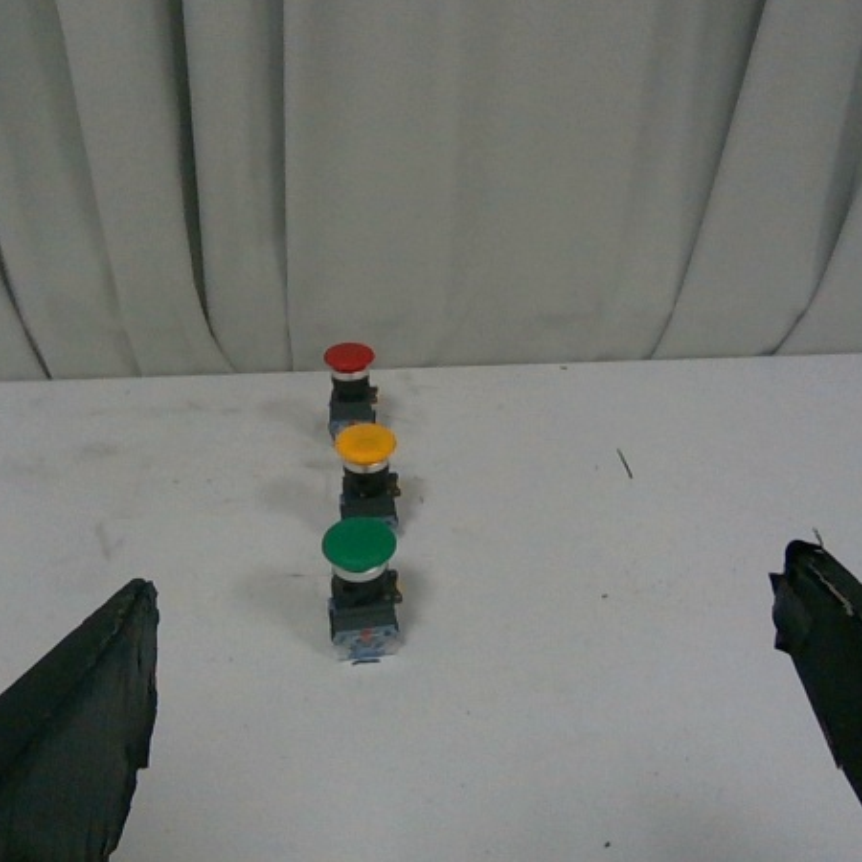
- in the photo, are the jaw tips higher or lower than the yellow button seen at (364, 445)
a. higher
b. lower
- b.
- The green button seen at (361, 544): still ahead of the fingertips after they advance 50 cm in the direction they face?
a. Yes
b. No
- b.
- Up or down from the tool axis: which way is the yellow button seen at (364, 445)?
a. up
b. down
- b.
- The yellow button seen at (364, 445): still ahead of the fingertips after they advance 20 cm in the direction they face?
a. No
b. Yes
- b.
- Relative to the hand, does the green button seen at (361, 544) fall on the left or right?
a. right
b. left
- b.
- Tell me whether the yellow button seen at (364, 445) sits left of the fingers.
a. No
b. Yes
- b.
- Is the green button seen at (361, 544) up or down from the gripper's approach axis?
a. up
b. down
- b.
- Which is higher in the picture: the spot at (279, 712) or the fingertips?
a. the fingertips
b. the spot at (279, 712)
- a.
